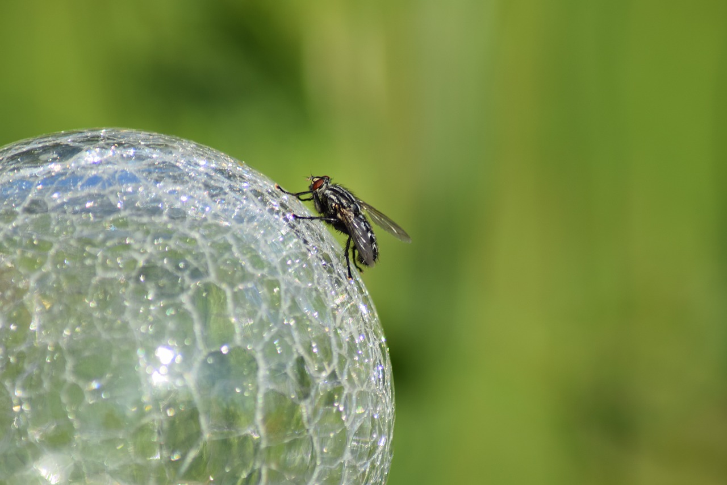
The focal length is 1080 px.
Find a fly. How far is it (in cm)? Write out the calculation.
Pixel: (347, 219)
Edges: (275, 184), (378, 247)
Apparent size = sqrt((378 - 275)**2 + (247 - 184)**2) = 121 px
Real size ~ 1.3 cm
Depth = focal length * real size / apparent size = 1080 * 1.3 / 121 = 11.6 cm
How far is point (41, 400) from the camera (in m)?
0.08
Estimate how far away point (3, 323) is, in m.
0.09
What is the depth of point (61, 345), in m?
0.08
